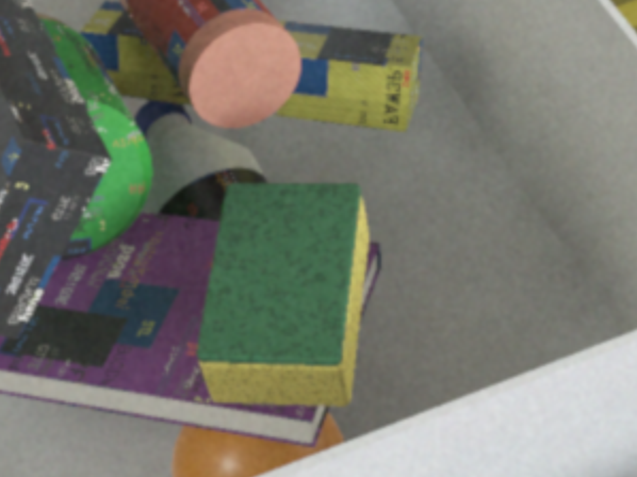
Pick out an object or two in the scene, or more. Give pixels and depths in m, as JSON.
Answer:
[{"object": "sponge", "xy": [284, 294], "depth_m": 0.681}, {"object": "bottle", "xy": [203, 22], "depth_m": 0.752}]

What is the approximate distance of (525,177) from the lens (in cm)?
90.4

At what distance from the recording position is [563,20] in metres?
0.81

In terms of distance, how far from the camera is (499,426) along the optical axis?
660 mm

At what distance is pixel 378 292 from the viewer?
2.824 feet

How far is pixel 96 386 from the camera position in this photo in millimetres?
711
